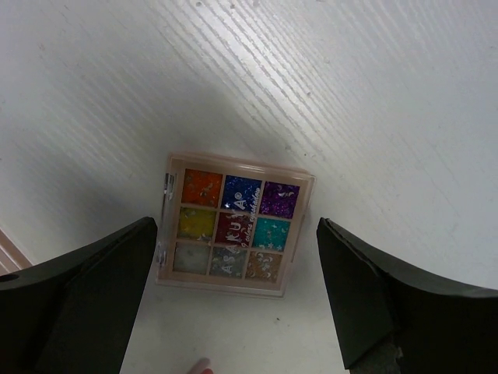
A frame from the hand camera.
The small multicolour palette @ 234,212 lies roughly 9 millimetres from the fingertips.
